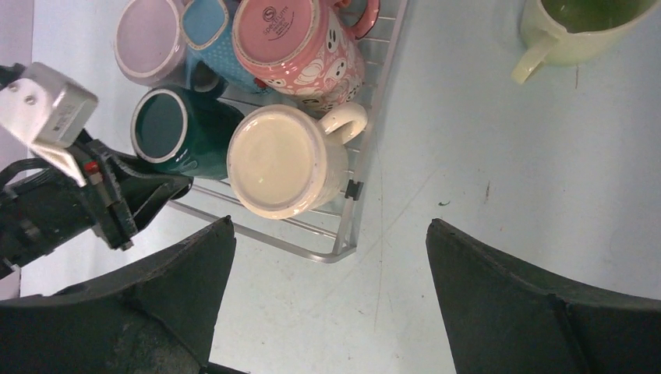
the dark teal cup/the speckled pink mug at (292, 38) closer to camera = speckled pink mug
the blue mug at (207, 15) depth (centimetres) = 29.9
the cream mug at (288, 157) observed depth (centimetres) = 29.1
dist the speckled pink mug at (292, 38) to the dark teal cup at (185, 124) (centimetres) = 12.4
